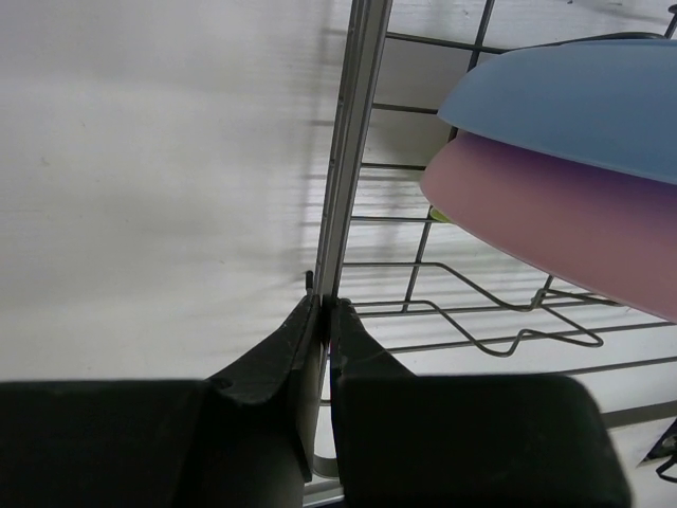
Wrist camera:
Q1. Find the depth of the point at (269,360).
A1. Depth: 8.8 centimeters.

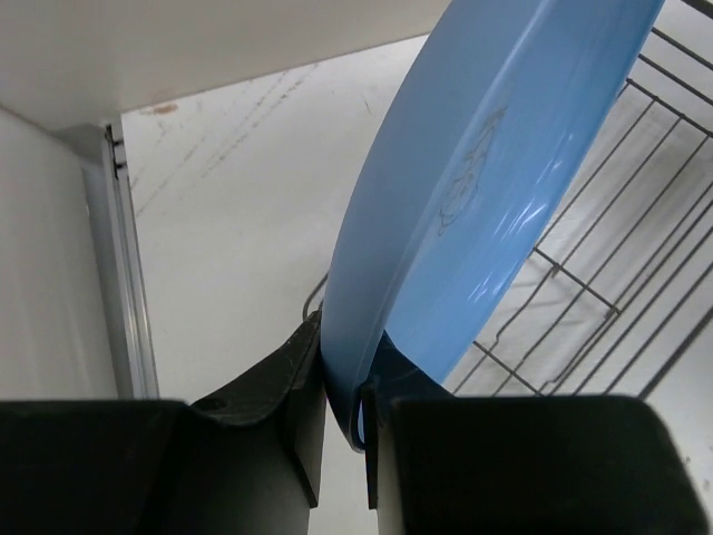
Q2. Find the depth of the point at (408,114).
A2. Depth: 8.1 centimeters.

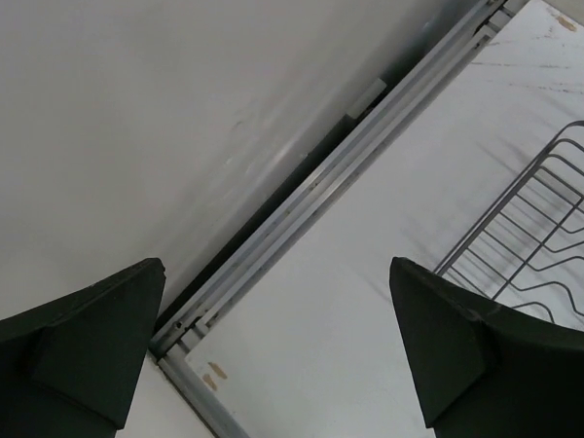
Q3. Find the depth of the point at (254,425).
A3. Depth: 48.7 centimeters.

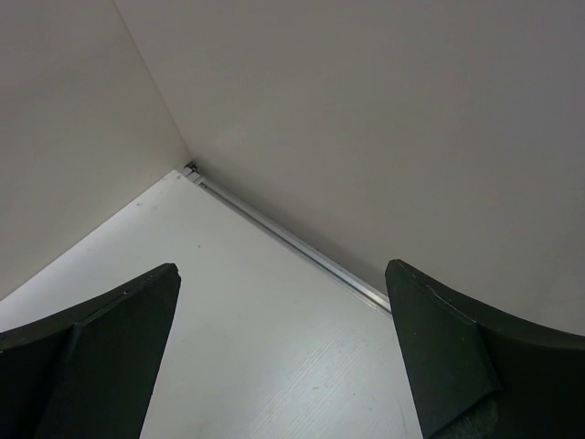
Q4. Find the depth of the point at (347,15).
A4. Depth: 29.9 centimeters.

